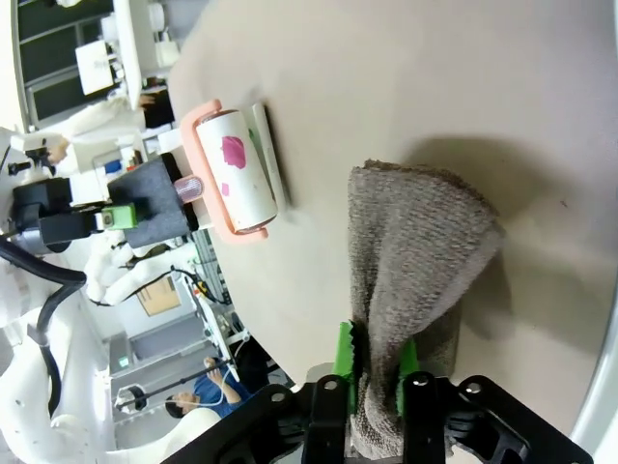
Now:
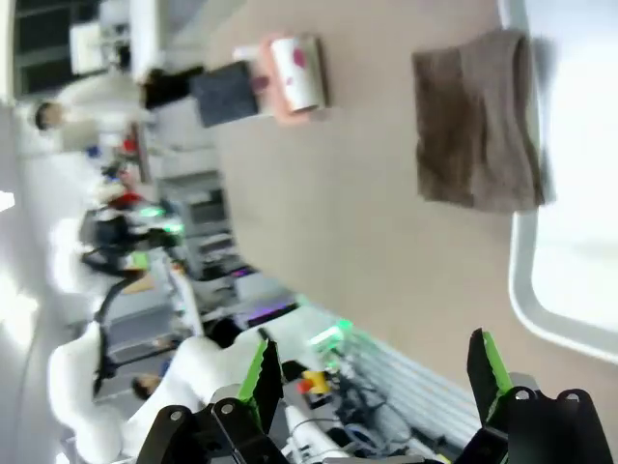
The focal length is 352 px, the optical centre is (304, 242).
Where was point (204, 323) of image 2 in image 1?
[229, 345]
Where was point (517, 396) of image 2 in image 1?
on the gripper
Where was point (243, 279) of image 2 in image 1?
hidden
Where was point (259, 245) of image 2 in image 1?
[255, 322]
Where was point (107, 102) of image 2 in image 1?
[109, 128]
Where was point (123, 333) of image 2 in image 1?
[159, 343]
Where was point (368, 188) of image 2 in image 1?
hidden
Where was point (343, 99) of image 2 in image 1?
[309, 205]
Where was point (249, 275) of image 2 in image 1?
hidden
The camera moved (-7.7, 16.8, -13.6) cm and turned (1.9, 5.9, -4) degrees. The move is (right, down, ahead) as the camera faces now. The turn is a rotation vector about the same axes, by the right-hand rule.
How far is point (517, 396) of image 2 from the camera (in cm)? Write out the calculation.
Same point in image 1: it moves with the camera, so can't triangulate
Depth ≈ 8.1 cm
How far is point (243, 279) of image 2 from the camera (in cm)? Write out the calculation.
Same point in image 1: hidden, so can't triangulate
Depth ≈ 227.0 cm
